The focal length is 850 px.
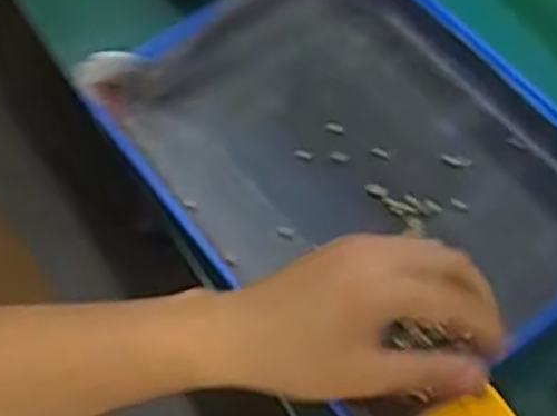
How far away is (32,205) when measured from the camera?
1.550 m

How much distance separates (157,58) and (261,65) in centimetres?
7.5

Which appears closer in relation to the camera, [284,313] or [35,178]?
[284,313]

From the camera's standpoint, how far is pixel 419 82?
61.0 cm

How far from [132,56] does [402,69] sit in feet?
0.630

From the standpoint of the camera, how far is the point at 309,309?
1.339ft

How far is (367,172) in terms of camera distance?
0.567m

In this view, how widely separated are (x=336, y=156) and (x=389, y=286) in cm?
19.4

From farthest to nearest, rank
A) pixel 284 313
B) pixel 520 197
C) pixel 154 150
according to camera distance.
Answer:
pixel 154 150 > pixel 520 197 > pixel 284 313

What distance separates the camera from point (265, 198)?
0.565 m

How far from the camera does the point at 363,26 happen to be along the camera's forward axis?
2.094ft

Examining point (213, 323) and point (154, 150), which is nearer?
point (213, 323)

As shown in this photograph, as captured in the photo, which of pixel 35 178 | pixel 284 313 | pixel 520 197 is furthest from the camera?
pixel 35 178

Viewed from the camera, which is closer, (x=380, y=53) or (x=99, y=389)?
(x=99, y=389)

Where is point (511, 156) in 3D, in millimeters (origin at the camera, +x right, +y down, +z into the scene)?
(156, -35, 557)

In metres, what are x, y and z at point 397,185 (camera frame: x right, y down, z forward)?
(0.079, -0.015, 0.560)

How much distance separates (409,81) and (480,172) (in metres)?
0.097

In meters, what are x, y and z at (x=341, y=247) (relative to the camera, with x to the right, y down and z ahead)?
(0.032, 0.020, 0.425)

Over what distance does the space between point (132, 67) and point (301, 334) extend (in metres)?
0.272

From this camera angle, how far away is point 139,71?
1.981ft

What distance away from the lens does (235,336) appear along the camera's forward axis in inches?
16.44

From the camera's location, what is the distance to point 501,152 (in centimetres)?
55.8
